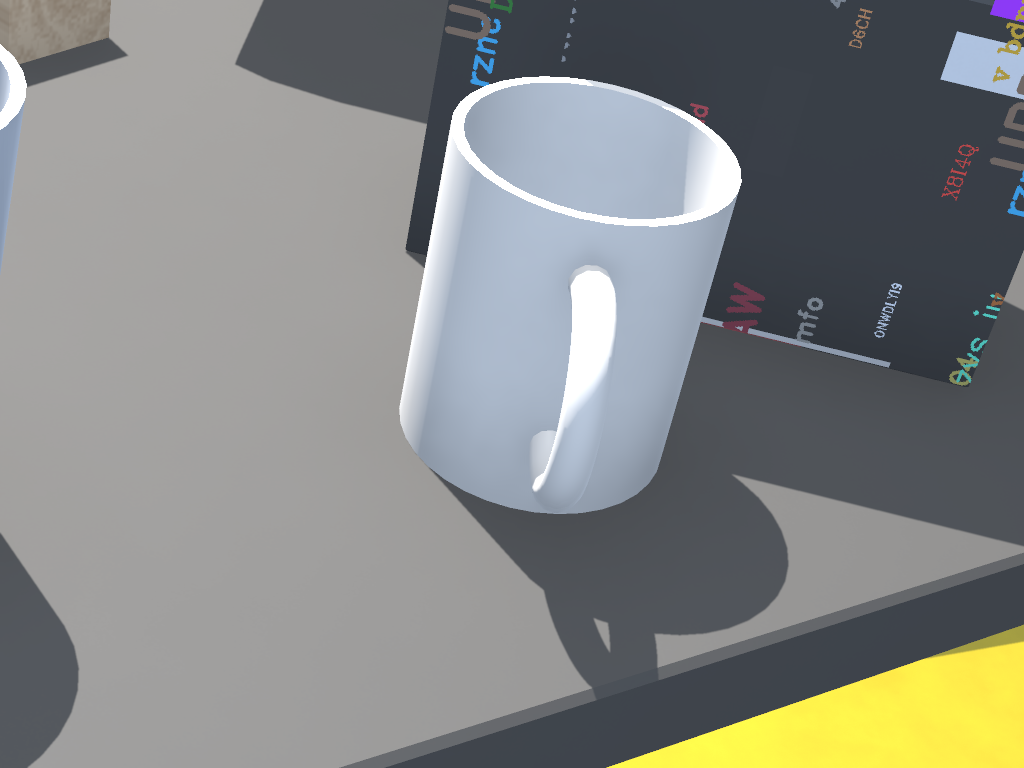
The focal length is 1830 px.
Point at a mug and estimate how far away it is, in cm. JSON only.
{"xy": [554, 271], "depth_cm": 41.3}
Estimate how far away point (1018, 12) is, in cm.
47.0
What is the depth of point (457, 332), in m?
0.436
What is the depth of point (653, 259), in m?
0.414
